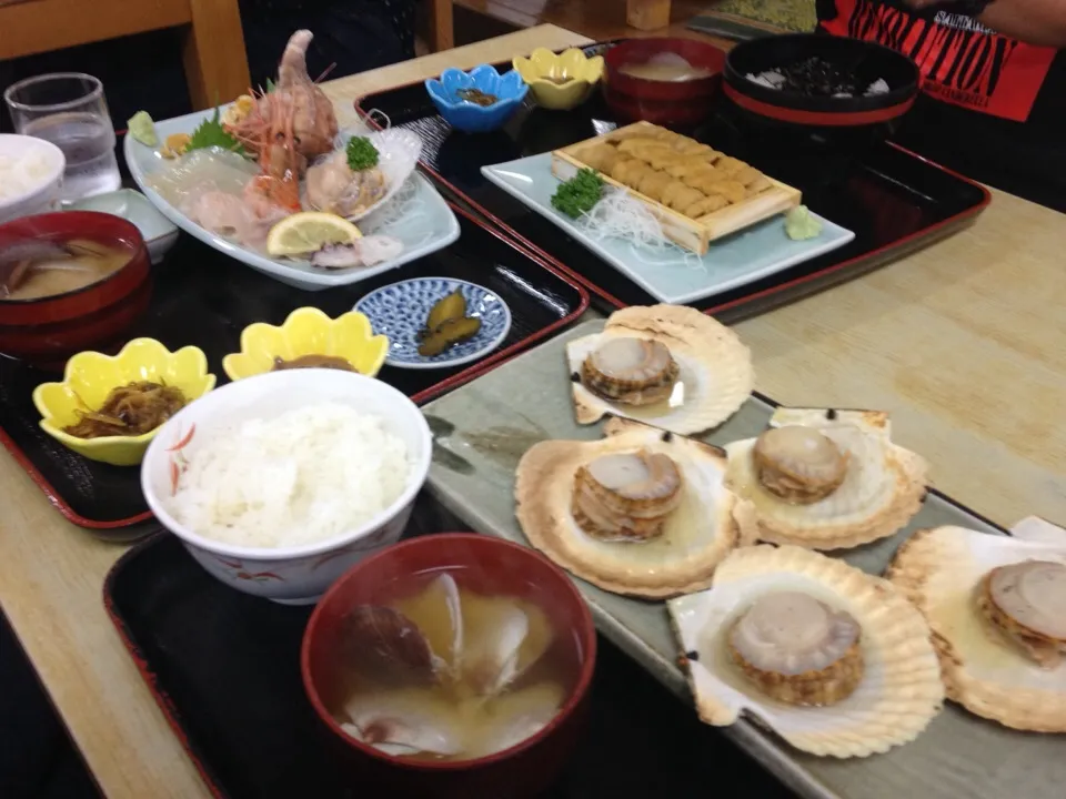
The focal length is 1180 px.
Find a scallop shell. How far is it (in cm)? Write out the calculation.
Location: (883, 648)
Edge pixels: (670, 602), (943, 699)
Span in the image = sqrt((943 - 670)**2 + (699 - 602)**2) = 290 px
True span ~ 11.3 cm
Depth = focal length * true span / span in the image = 1180 * 11.3 / 290 = 46.0 cm
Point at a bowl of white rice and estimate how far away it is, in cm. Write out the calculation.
Location: (288, 477)
Edge pixels: (152, 508), (432, 446)
Span in the image = sqrt((432 - 152)**2 + (508 - 446)**2) = 287 px
True span ~ 12.0 cm
Depth = focal length * true span / span in the image = 1180 * 12.0 / 287 = 49.3 cm
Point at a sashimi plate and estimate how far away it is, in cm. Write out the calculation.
Location: (671, 260)
Edge pixels: (481, 170), (841, 246)
Span in the image = sqrt((841 - 481)**2 + (246 - 170)**2) = 368 px
True span ~ 21.6 cm
Depth = focal length * true span / span in the image = 1180 * 21.6 / 368 = 69.3 cm
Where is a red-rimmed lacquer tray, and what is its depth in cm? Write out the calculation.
Location: (824, 177)
Edge pixels: (358, 105), (971, 221)
Span in the image = sqrt((971 - 358)**2 + (221 - 105)**2) = 624 px
True span ~ 40.8 cm
Depth = focal length * true span / span in the image = 1180 * 40.8 / 624 = 77.2 cm
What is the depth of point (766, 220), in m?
0.72
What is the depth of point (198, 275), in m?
0.69
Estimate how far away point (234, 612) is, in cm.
49.3
